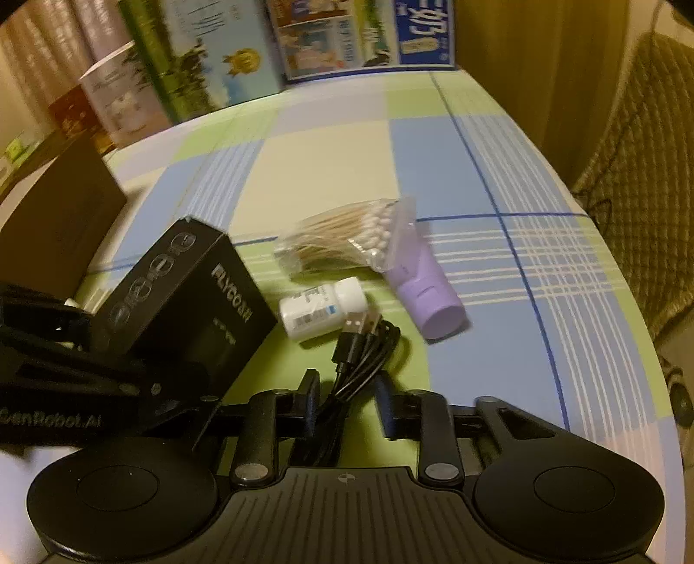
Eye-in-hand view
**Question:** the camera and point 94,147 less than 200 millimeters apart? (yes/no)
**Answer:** No

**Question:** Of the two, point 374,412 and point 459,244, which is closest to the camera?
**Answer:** point 374,412

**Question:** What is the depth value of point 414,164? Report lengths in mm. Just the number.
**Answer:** 275

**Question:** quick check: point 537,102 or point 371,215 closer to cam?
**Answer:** point 371,215

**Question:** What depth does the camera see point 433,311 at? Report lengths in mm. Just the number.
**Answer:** 163

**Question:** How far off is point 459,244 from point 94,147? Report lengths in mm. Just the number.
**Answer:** 402

